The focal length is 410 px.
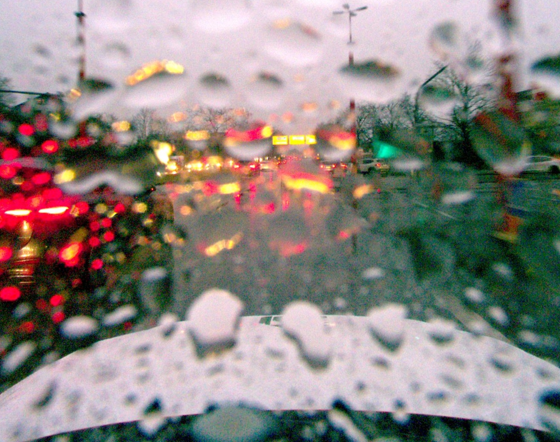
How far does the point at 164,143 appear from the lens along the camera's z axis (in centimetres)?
2664

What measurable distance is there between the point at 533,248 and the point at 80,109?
24.1 m

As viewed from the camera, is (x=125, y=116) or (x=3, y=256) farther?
(x=125, y=116)

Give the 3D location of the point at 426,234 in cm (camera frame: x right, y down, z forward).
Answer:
(286, 22, 817)

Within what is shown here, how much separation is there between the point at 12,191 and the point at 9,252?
23.7 inches

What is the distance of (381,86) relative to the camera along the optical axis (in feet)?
97.0

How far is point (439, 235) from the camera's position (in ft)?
25.8

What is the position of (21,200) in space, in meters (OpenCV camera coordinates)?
(-2.37, -0.20, 3.87)

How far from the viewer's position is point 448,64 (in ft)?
57.4

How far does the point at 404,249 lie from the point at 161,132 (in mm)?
22222

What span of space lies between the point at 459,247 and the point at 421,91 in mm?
25143

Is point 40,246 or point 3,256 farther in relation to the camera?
point 40,246

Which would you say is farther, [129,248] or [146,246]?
[146,246]

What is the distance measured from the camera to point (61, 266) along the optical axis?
13.9 feet

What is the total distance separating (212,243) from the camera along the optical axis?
775 centimetres

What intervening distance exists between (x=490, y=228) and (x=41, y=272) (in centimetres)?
596

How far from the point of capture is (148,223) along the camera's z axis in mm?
6827

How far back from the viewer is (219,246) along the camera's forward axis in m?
7.57

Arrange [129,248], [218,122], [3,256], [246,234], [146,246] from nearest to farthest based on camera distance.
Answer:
1. [3,256]
2. [129,248]
3. [146,246]
4. [246,234]
5. [218,122]

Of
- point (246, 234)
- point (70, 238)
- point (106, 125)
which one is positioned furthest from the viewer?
point (106, 125)

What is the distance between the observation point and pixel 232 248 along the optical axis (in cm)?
724

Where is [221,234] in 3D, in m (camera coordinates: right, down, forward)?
(-1.21, 0.23, 8.78)

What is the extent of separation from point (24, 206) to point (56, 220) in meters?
0.35
